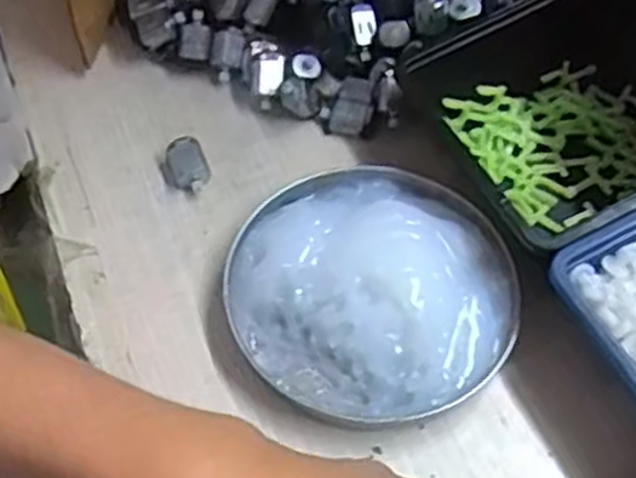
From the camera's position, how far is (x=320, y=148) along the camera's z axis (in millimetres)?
487

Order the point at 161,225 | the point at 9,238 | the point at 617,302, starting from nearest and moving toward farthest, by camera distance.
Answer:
the point at 617,302 < the point at 161,225 < the point at 9,238

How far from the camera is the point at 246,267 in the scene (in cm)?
42.1

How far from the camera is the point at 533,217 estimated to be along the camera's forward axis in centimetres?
45.6

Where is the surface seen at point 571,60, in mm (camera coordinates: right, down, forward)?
(156, -110, 502)

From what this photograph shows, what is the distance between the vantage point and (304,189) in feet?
1.483

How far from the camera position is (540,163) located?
476mm

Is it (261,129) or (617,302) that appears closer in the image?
(617,302)

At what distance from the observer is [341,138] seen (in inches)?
19.35

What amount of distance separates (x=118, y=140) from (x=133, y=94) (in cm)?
3.6

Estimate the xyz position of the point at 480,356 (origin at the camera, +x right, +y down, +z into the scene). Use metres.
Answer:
(0.078, 0.056, 0.395)

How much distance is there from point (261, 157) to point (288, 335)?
119mm

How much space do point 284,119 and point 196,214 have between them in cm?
8.6

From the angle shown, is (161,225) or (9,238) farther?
(9,238)

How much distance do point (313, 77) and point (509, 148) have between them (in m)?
0.124

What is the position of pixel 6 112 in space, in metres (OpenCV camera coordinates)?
(-0.186, -0.076, 0.498)

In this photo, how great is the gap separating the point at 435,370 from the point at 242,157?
17.6cm

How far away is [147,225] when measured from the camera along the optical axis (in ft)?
1.478

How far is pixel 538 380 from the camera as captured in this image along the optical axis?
0.404m

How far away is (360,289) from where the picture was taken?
0.403 metres

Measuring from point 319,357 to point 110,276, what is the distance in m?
0.119

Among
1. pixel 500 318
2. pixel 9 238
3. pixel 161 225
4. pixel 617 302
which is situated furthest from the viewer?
pixel 9 238
